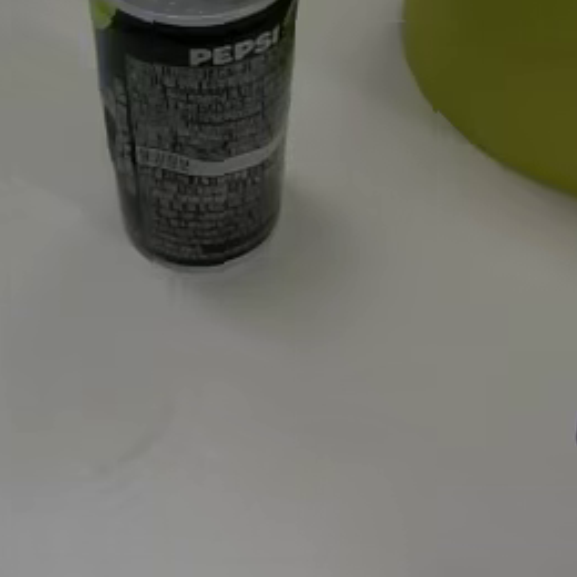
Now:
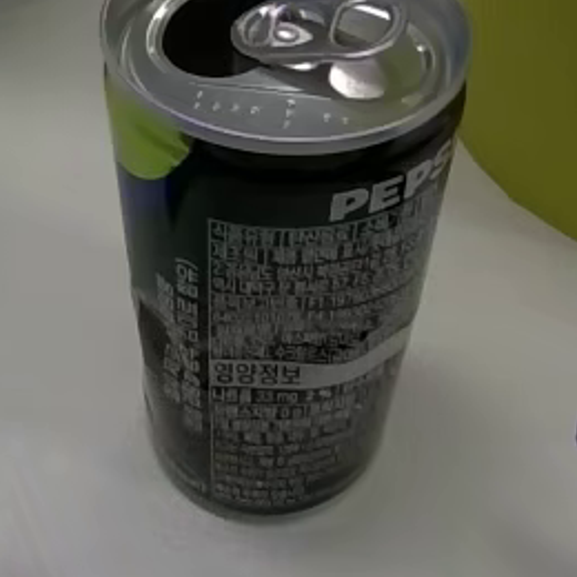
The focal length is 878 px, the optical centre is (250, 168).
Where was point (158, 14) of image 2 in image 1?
out of view
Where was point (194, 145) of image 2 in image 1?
[117, 12]
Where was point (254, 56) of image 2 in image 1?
out of view
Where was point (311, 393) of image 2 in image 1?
[197, 179]
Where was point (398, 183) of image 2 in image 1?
[229, 49]
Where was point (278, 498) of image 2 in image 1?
[185, 252]
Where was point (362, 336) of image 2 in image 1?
[224, 145]
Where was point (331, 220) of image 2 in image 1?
[191, 65]
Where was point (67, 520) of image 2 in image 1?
[57, 244]
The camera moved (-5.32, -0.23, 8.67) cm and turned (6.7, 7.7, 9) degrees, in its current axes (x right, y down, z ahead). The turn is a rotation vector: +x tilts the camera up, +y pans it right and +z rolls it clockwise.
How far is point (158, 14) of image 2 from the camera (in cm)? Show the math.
Match in image 1: out of view, so can't triangulate
Depth by eye ≈ 12.5 cm
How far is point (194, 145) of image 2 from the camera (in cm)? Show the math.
Match in image 1: (117, 12)
Lens distortion: small
With the camera's turn undone = (117, 12) rotated by (-6.7, -7.7, -9) degrees = (-20, 145)
Parallax in x = -20 - 194 = -214 px
Pixels from centre = -20 - 250 = -270 px
Depth = (focal length × move right - pixels from centre × move ahead) / parallax = (878 × (-5.32) - (-270) × 8.67) / (-214) = (-4670.96 - (-2340.9)) / (-214) = -2330.06 / (-214) = 10.9 cm
